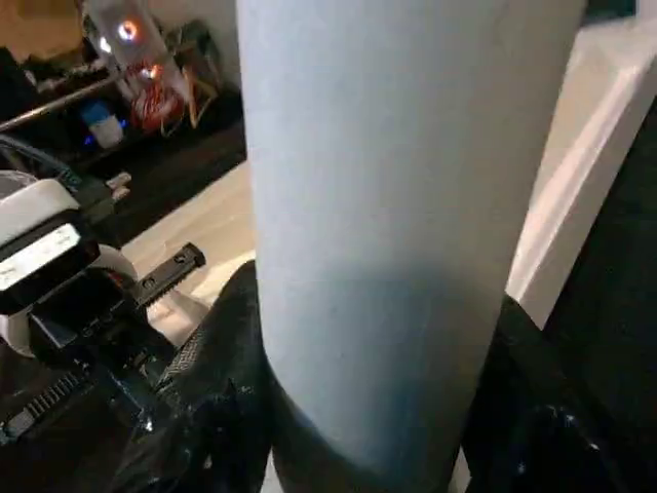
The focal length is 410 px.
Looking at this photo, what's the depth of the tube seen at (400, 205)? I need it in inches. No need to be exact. Roughly 2 inches
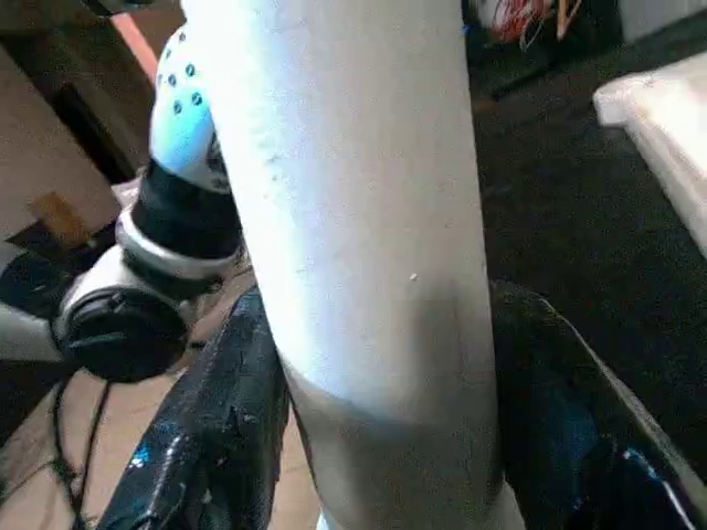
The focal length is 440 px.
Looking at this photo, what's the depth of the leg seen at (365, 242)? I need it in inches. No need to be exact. Roughly 2 inches
